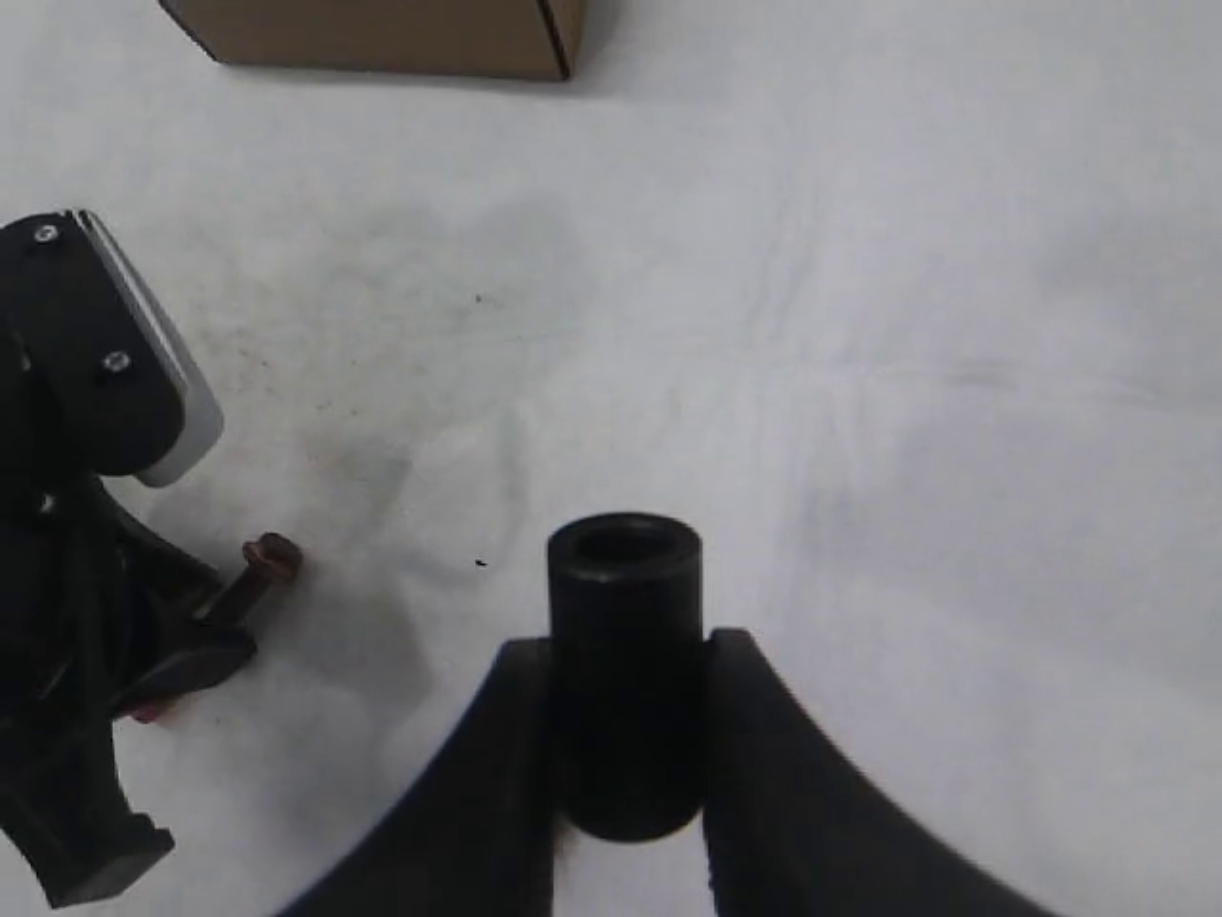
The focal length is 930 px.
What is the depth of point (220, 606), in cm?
30.3
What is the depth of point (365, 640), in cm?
31.1
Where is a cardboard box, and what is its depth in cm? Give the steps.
Position in the image: (524, 39)
Edges: (195, 40), (579, 40)
Size in the image = 579 − 195 = 384 px
Real size ≈ 14.5 cm
Depth = focal length × real size ÷ size in the image = 930 × 14.5 ÷ 384 = 35.1 cm
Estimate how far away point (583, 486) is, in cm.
31.2
